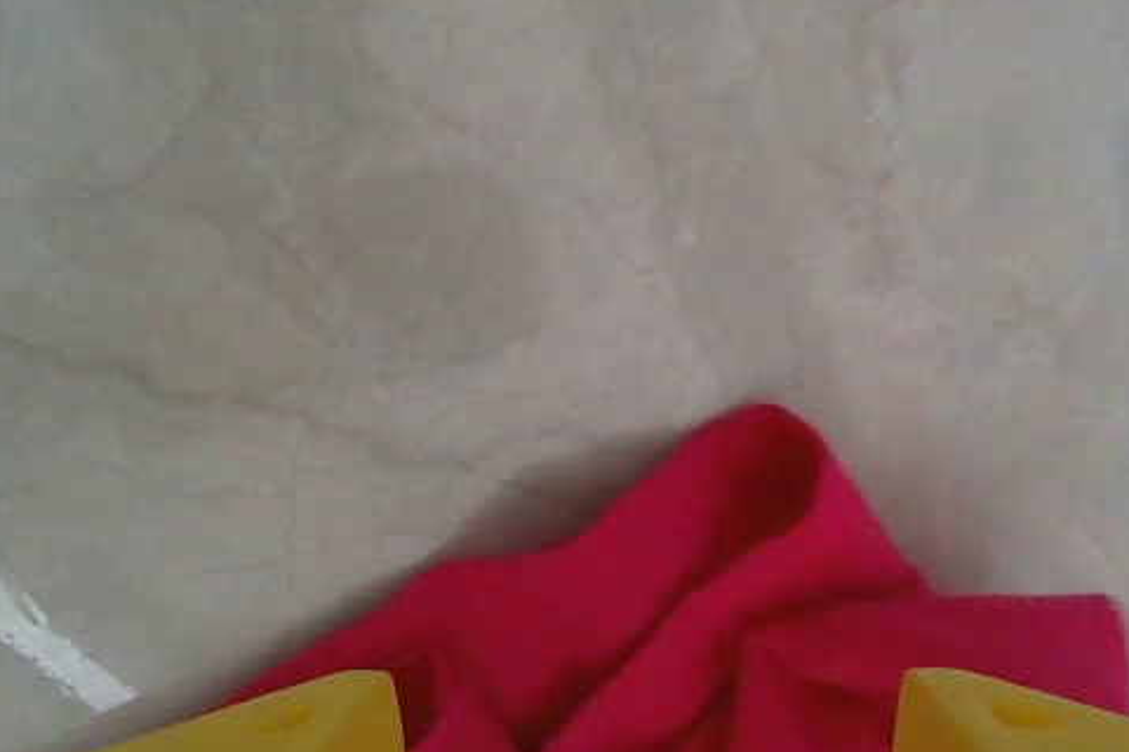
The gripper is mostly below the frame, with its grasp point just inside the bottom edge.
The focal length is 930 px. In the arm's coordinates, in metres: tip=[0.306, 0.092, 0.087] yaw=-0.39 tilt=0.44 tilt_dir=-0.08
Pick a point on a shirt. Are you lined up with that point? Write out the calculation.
Shirt: pixel (725, 626)
Spot straight below the gripper: (476, 468)
Gap right in the image ≈ 0.038 m
Gap up in the image ≈ -0.032 m
Image right, in the arm's axes = (cos(yaw), sin(yaw)) = (cos(-0.39), sin(-0.39)) = (0.925, -0.380)
Image up, in the arm's axes = (-sin(yaw), cos(yaw)) = (0.380, 0.925)
Move = gap right · image right + gap up · image up = 0.038 · (0.925, -0.380) + (-0.032) · (0.380, 0.925) = (0.023, -0.044) m
Target = tip + move = (0.306, 0.092) + (0.023, -0.044) = (0.329, 0.048) m
Length of the move = √(0.023² + (-0.044)²) = 0.050 m
Lined up (within 0.02 m)? 0.050 ≥ 0.02, so no
